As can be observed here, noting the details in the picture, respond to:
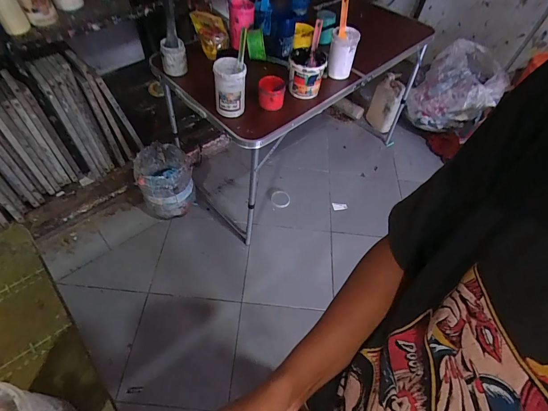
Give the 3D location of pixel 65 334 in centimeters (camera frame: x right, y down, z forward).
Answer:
(-27.2, 16.8, 42.2)

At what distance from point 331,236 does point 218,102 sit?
35.04 inches

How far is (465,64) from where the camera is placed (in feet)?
5.691

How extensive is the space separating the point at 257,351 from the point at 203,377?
0.220 meters

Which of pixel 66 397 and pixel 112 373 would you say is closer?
pixel 66 397

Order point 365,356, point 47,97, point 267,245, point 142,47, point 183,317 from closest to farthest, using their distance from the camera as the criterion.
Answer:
point 365,356
point 47,97
point 183,317
point 267,245
point 142,47

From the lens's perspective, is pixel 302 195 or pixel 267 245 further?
pixel 302 195

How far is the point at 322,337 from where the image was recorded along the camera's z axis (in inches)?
15.03

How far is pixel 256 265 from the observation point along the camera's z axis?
147.3 centimetres

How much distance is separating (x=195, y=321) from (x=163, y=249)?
36.4 centimetres

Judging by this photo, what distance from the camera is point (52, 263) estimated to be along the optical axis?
1.357 meters

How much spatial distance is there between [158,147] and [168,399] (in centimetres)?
103.5

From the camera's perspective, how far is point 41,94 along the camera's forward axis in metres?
1.145

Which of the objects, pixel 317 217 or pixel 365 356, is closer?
pixel 365 356

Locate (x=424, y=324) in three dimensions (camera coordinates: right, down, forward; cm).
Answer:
(13.8, 10.9, 29.6)

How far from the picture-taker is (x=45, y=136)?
1.279 metres

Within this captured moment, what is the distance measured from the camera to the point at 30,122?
3.954 ft

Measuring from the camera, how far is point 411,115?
6.176ft

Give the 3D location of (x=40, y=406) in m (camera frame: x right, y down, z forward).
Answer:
(-0.223, 0.192, 0.309)

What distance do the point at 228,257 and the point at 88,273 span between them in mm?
602

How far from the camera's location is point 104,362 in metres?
1.186

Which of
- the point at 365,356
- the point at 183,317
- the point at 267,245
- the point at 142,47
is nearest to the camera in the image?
the point at 365,356

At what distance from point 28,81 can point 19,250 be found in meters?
0.926
